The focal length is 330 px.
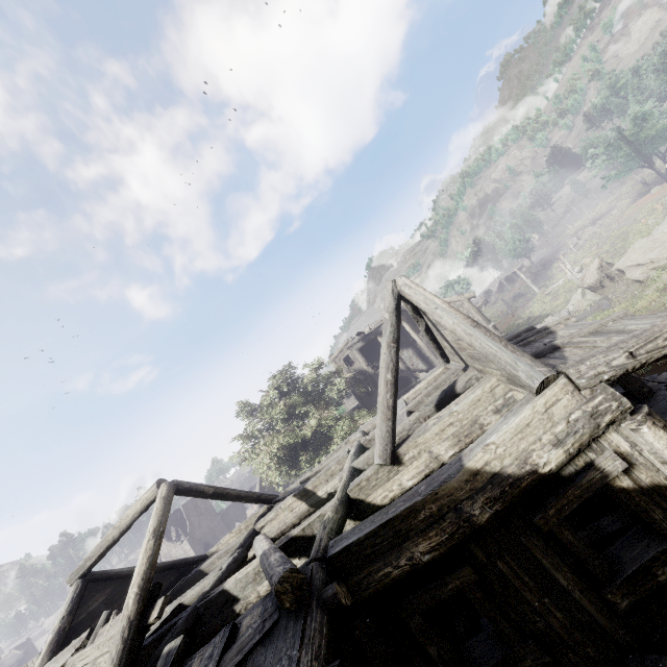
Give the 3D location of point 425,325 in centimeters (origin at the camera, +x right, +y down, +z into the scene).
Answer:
(291, -25, 1054)

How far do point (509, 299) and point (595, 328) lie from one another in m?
60.8

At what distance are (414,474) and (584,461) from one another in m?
3.38

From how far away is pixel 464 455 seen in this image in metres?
4.87

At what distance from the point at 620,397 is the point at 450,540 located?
2895mm

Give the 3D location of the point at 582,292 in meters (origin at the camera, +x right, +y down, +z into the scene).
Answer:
(19.97, -3.31, 26.80)

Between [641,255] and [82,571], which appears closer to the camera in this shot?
[82,571]

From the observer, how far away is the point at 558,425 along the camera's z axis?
4.46m

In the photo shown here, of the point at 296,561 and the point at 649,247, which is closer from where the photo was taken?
the point at 296,561

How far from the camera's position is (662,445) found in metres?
4.12

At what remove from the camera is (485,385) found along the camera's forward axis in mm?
7004

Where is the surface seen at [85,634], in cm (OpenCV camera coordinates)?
(-589, 715, 793)

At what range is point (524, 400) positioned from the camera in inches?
190

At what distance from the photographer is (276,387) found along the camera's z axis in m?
22.3

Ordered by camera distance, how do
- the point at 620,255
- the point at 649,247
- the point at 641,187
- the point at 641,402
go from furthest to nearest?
the point at 641,187, the point at 620,255, the point at 649,247, the point at 641,402

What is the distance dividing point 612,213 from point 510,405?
202 feet

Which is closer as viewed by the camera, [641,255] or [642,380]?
[642,380]

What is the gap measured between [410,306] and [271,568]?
23.4 ft

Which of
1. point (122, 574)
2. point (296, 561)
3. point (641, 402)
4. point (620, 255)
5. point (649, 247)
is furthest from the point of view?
point (620, 255)

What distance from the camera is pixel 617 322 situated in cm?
629

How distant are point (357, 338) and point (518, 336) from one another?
16.4 meters

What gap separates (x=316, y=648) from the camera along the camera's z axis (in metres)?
3.85

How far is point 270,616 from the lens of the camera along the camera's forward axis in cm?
470
